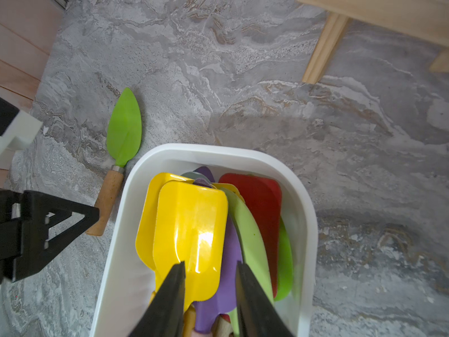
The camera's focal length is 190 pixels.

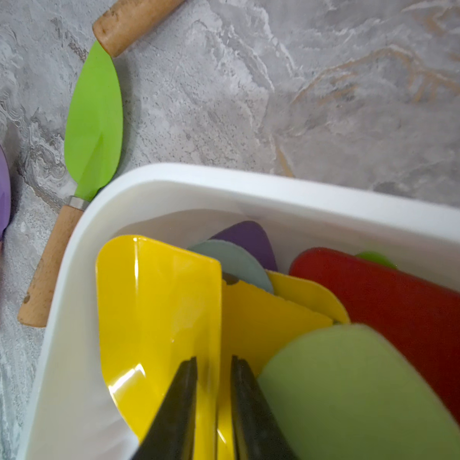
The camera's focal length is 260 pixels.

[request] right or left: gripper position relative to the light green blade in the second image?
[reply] right
